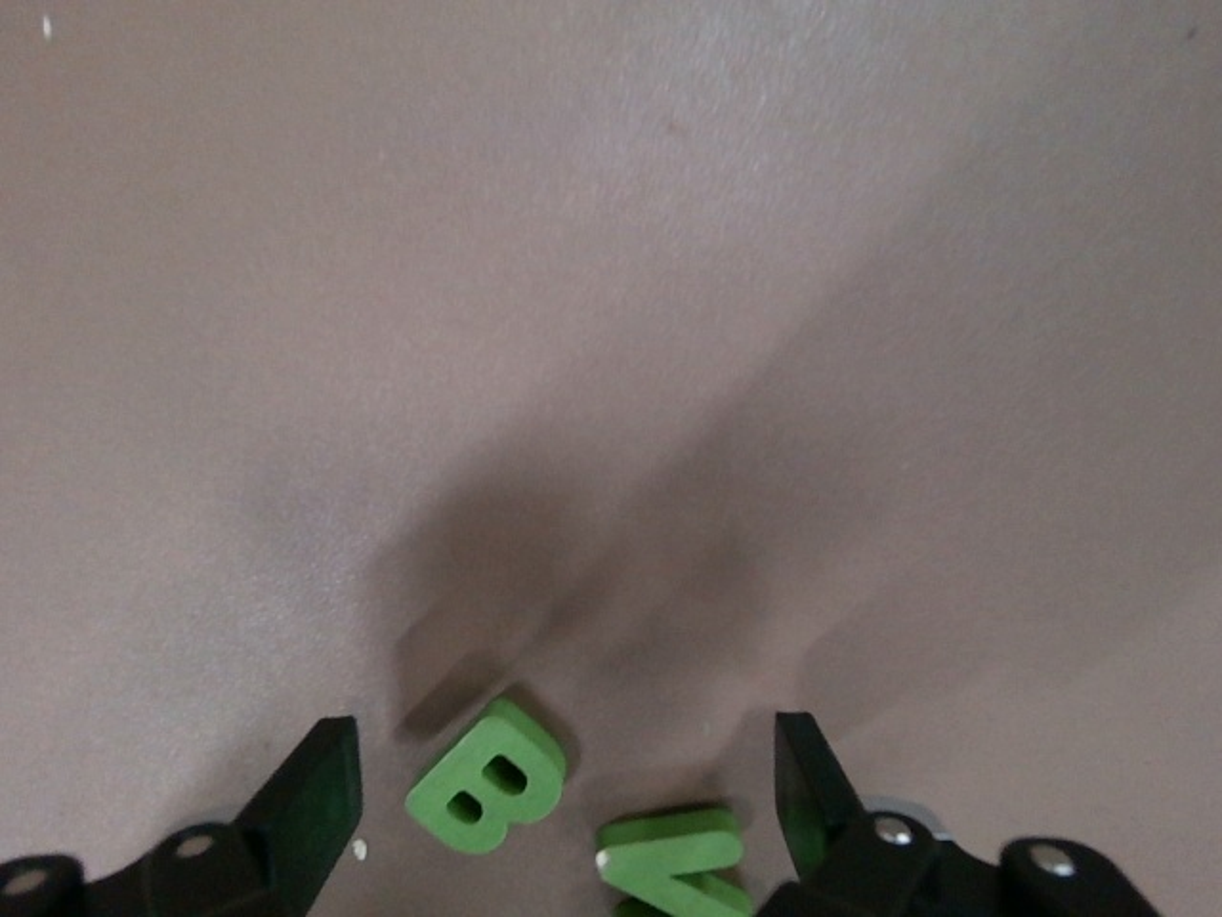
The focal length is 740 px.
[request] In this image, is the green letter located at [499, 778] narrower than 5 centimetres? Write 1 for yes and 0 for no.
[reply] 1
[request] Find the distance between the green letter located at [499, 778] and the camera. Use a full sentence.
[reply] The green letter located at [499, 778] lies at roughly 16.1 centimetres from the camera.
